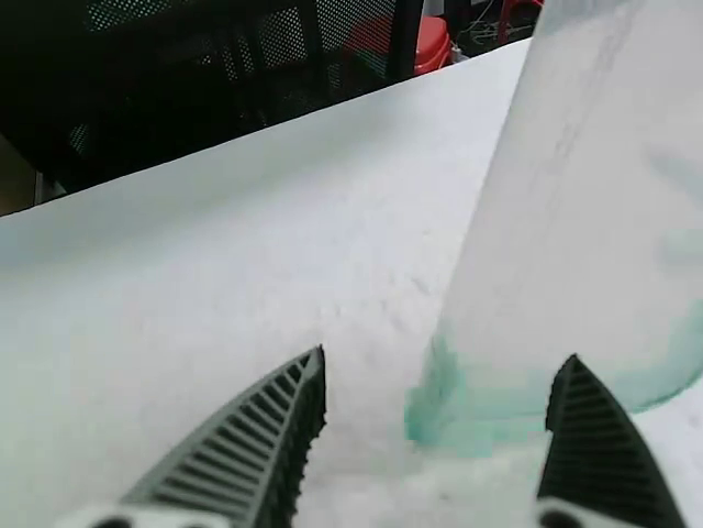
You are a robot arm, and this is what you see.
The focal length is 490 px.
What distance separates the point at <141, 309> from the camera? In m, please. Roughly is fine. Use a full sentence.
The depth of the point at <141, 309> is 0.34 m.

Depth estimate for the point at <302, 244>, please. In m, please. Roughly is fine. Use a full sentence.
The point at <302, 244> has a depth from the camera of 0.36 m.

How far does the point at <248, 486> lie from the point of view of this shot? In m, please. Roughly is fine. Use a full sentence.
The picture puts the point at <248, 486> at a depth of 0.09 m.

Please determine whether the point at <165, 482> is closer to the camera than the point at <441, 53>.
Yes.

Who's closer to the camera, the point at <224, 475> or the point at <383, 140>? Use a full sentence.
Of the point at <224, 475> and the point at <383, 140>, the camera is closer to the point at <224, 475>.

